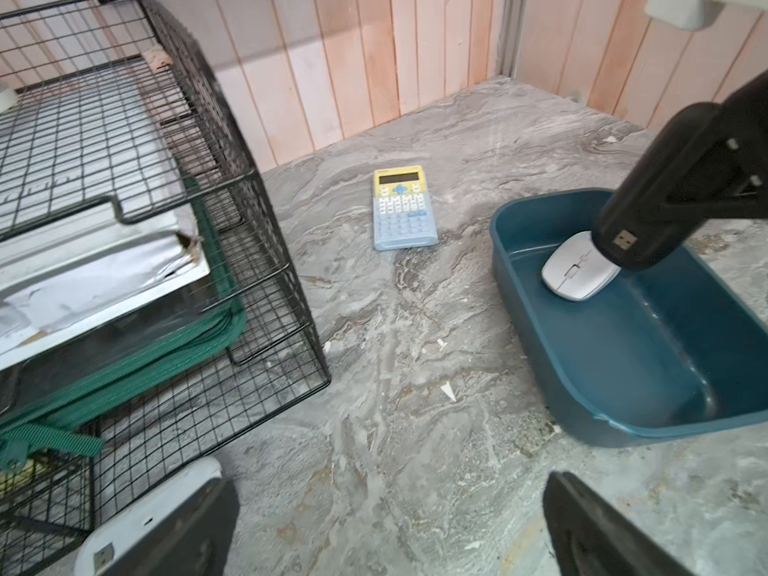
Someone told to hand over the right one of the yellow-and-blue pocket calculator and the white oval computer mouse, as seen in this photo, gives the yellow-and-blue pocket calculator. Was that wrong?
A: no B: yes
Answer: B
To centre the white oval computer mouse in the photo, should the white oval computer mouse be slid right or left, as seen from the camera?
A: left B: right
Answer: A
